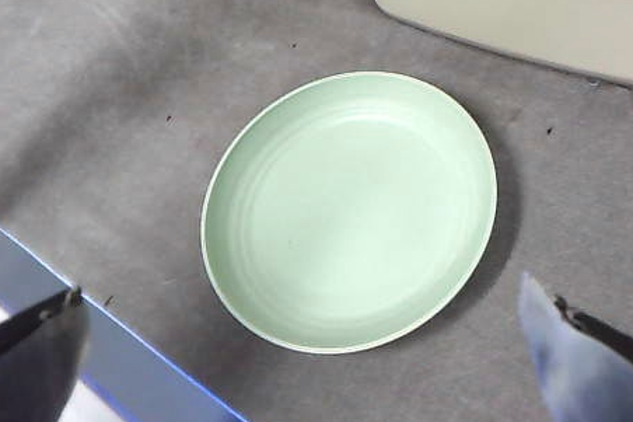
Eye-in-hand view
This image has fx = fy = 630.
[request] How far away is the plate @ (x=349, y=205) from the hand's fingertips?
1: 11.5 inches 2: 7.9 inches
[reply] 1
